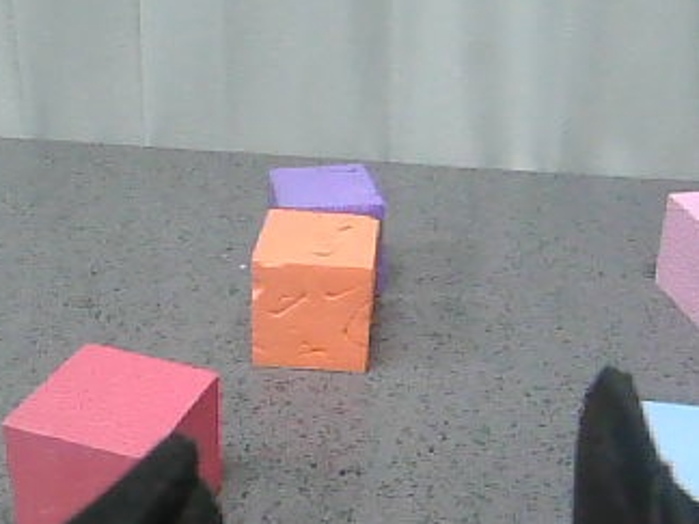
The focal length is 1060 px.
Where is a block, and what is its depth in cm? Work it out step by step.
Pixel: (106, 404)
Endpoints: (6, 462), (218, 396)
Apparent size = sqrt((218 - 6)^2 + (462 - 396)^2) = 222 px
Real size: about 8.2 cm
Distance = focal length * real size / apparent size = 1060 * 8.2 / 222 = 39.2 cm
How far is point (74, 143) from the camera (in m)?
0.803
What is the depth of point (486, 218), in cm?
72.4
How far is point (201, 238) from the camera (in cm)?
67.6
